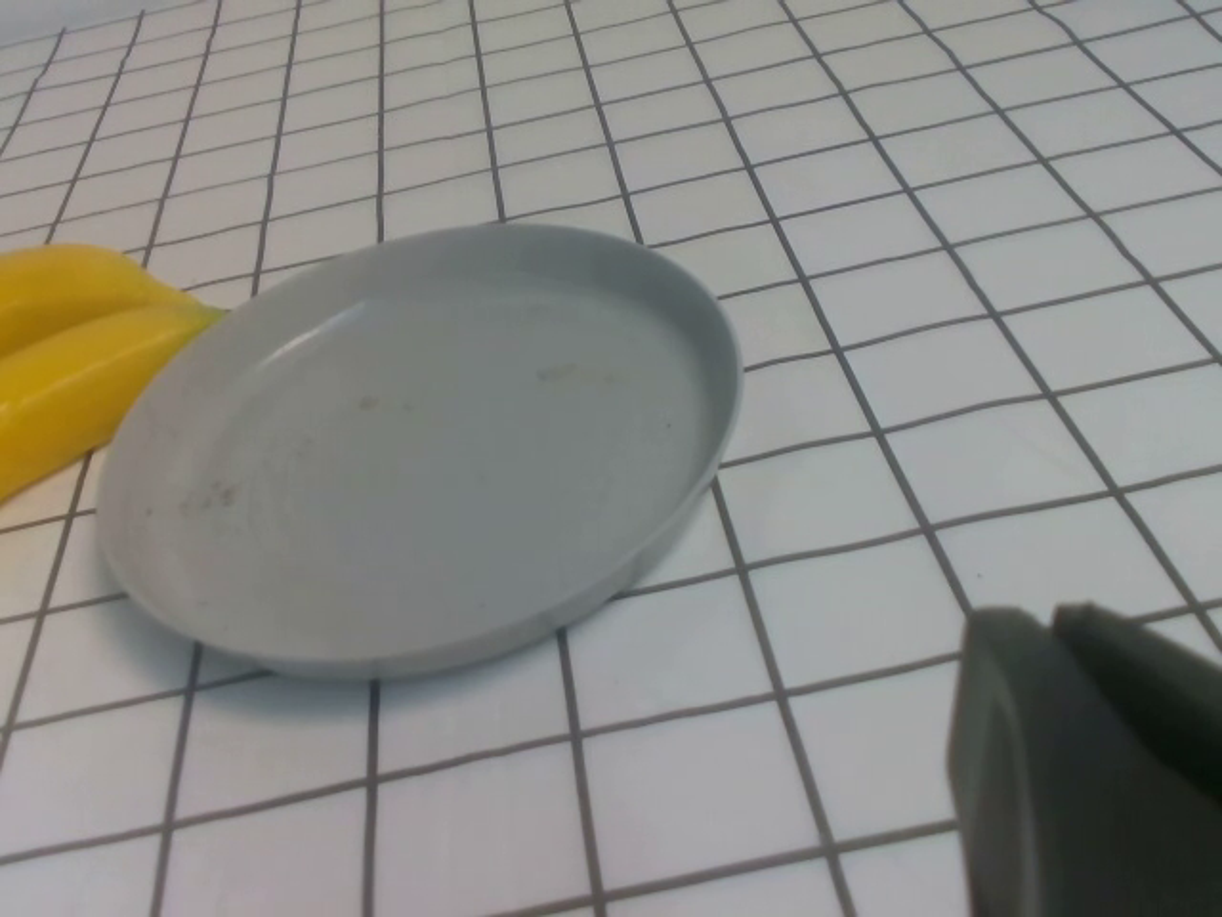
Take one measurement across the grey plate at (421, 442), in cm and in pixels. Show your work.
True span ≈ 18.8 cm
Edge pixels: (103, 555), (737, 357)
Apparent span = √((737 - 103)² + (555 - 357)²) = 664 px
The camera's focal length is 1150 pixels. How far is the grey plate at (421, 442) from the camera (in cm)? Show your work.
Depth = focal length · true span / apparent span = 1150 · 18.8 / 664 = 32.6 cm
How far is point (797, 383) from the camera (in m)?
0.35
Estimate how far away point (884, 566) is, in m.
0.29
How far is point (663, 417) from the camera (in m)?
0.34
